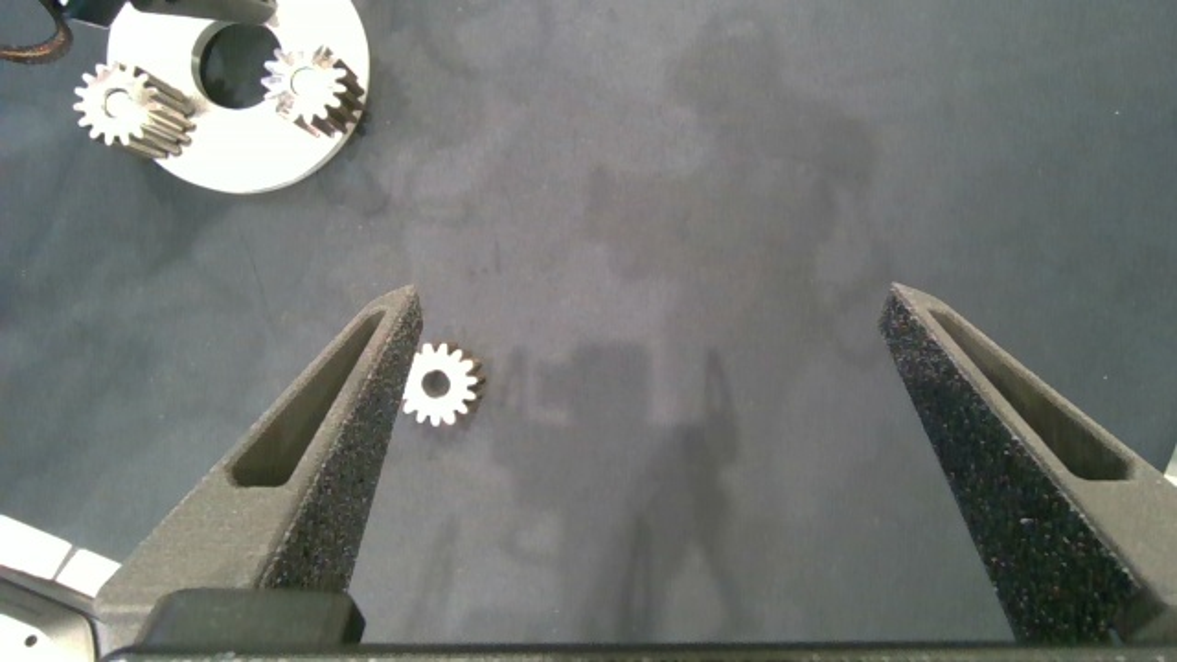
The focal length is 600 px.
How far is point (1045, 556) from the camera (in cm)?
7.8
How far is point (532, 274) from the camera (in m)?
0.324
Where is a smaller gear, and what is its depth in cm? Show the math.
Position in the image: (313, 83)
Edge pixels: (313, 52), (313, 135)
Span in pixels = 135 - 52 = 83 px
Physical span: about 3.9 cm
Depth = focal length * physical span / span in pixels = 600 * 3.9 / 83 = 28.2 cm
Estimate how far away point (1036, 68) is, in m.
0.324
